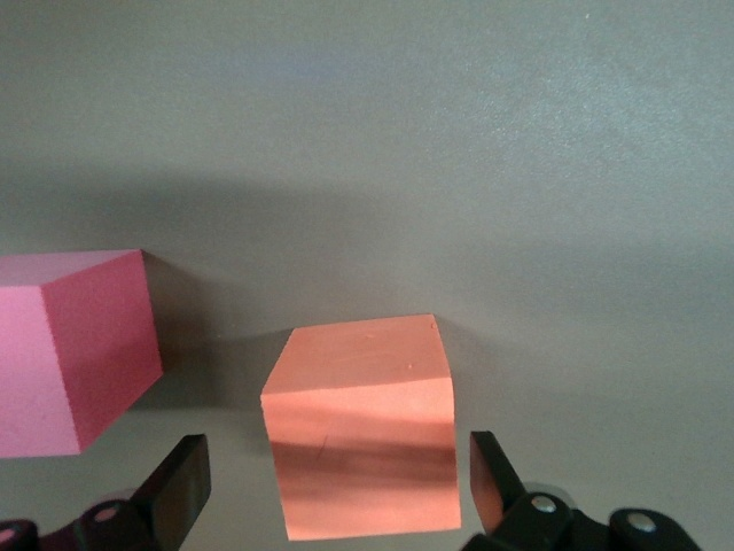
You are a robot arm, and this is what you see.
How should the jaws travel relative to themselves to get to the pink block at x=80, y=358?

Left: 9.0 centimeters, then up: 3.2 centimeters, then back: 0.6 centimeters

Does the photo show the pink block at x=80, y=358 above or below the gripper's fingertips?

Above

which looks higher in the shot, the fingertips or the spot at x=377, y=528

The fingertips

